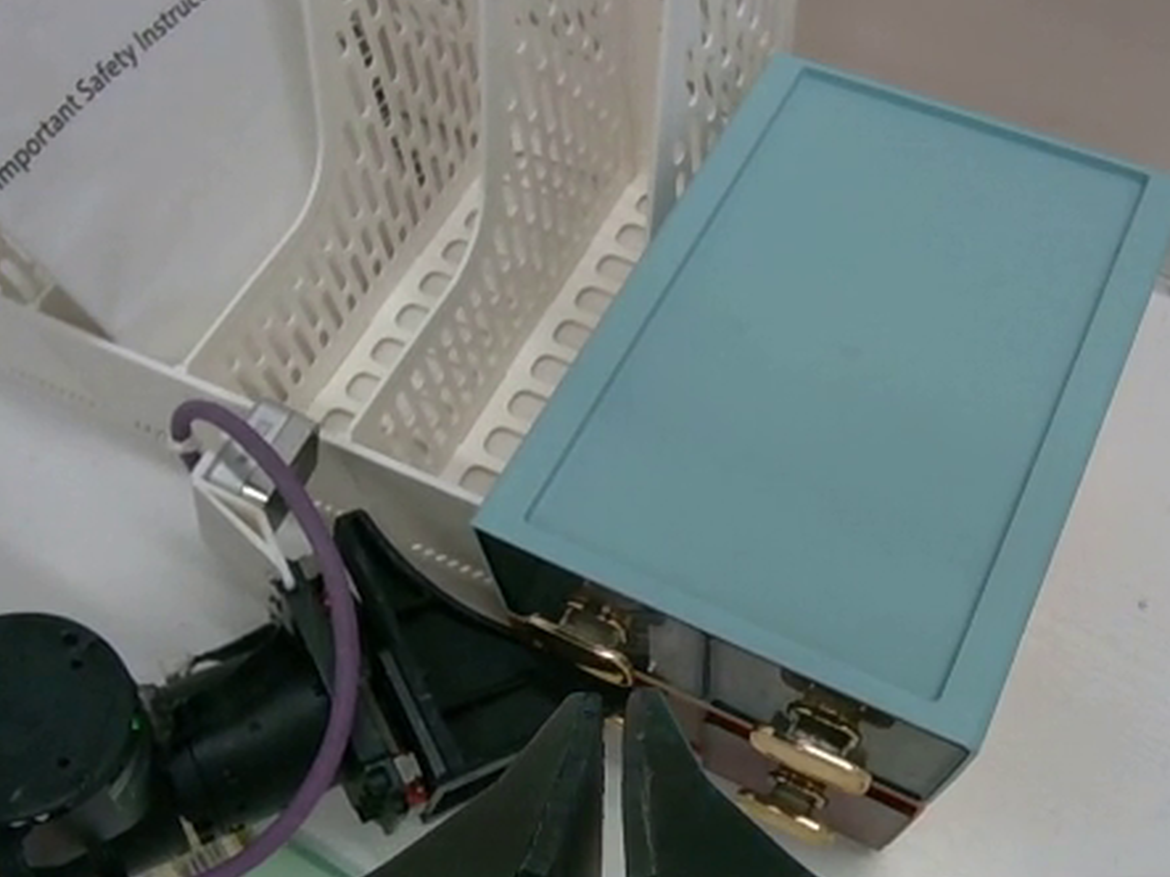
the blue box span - 9.2 inches.
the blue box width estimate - 6.3 inches.
